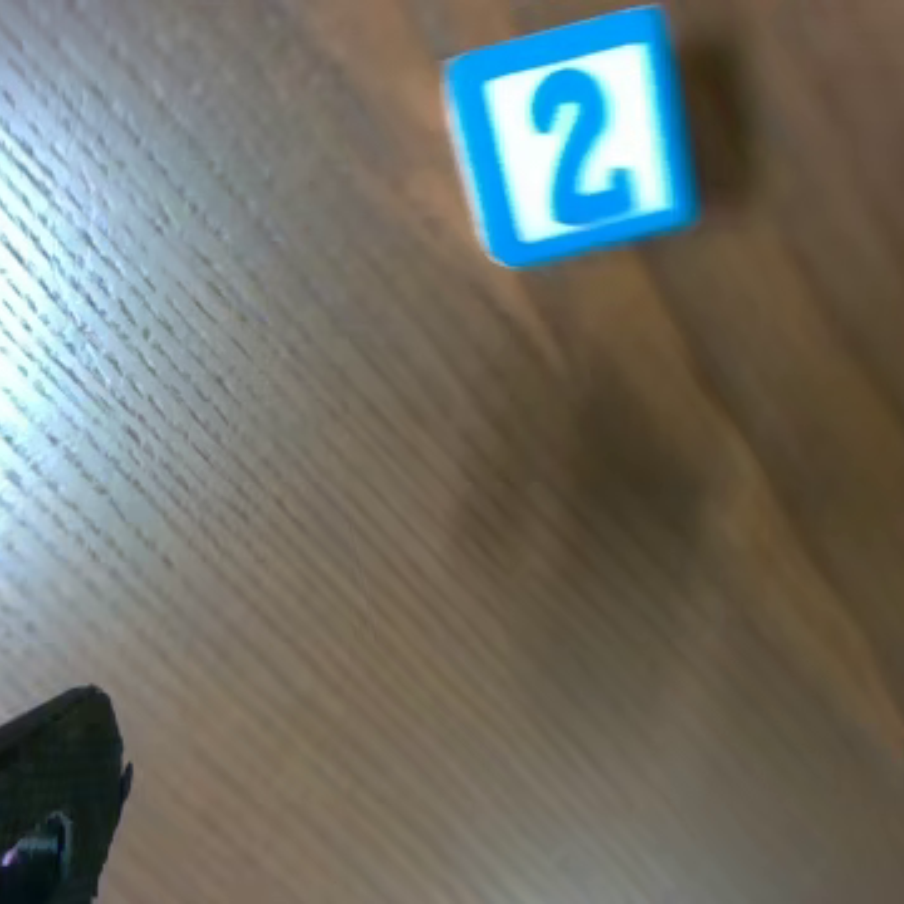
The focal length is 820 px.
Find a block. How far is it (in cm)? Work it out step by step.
Pixel: (563, 99)
Opposite edges: (459, 167), (681, 112)
Span in the image = sqrt((681 - 459)^2 + (167 - 112)^2) = 229 px
Actual span ≈ 3.1 cm
Distance from the camera = focal length * actual span / span in the image = 820 * 3.1 / 229 = 11.1 cm
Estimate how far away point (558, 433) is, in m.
0.16
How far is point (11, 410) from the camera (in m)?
0.15
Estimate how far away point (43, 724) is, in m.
0.08
